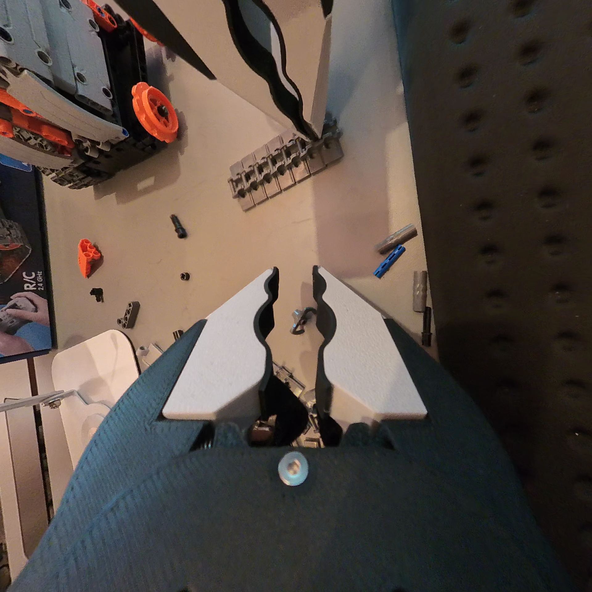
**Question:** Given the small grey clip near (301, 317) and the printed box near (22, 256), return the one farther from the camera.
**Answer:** The printed box

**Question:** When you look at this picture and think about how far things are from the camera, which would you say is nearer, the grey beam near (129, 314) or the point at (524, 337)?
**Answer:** The point at (524, 337)

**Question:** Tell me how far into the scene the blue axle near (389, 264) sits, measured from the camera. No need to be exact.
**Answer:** Approx. 15 cm

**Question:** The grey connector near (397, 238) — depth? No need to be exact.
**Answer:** Approx. 15 cm

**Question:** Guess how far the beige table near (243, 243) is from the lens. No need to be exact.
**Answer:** Approx. 20 cm

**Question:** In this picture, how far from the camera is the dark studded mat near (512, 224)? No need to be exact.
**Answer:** Approx. 12 cm

